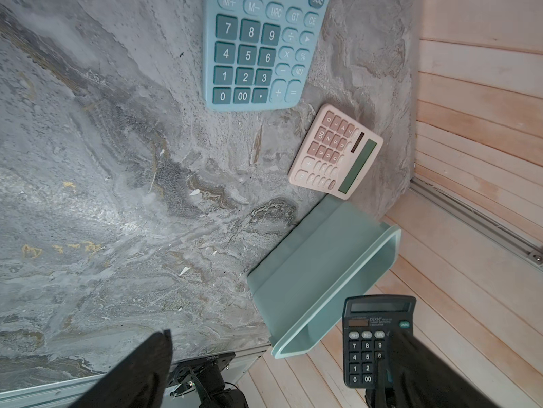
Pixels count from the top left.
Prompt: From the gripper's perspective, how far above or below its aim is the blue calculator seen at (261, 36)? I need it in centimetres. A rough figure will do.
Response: up: 12 cm

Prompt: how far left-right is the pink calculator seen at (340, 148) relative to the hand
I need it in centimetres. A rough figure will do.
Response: right: 10 cm

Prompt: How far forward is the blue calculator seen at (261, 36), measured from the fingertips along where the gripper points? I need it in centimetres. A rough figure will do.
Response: 18 cm

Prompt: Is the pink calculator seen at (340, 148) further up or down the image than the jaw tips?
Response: up

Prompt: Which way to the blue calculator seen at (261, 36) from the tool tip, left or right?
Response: left

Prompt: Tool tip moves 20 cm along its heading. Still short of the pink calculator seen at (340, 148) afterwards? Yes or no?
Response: yes

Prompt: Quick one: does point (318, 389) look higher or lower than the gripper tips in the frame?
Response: lower

